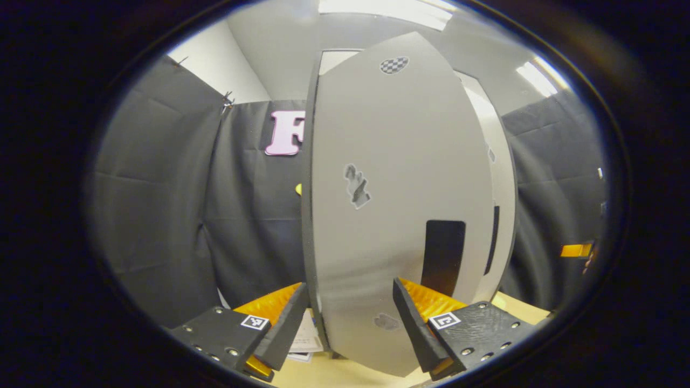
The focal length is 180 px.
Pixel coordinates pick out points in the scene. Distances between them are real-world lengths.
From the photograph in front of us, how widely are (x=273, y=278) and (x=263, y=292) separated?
0.373ft

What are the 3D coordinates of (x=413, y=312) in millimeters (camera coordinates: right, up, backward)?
(42, -80, -77)

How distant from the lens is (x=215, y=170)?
735 mm

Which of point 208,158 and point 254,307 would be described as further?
point 208,158

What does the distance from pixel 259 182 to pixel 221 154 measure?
31.6 centimetres

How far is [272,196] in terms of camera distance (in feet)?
2.664

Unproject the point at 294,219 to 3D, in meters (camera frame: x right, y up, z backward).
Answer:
(-0.255, -0.123, -0.822)

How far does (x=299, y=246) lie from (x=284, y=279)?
22.6 cm

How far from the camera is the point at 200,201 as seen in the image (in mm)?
635

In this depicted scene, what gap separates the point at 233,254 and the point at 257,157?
23.14 inches

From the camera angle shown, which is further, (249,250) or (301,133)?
(301,133)

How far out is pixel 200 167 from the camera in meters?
0.652

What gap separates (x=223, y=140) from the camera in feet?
2.559

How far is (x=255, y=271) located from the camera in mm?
704

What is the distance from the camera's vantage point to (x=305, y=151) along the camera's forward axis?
29.6 centimetres

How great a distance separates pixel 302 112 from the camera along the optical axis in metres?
0.926

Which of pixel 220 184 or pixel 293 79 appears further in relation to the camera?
pixel 293 79

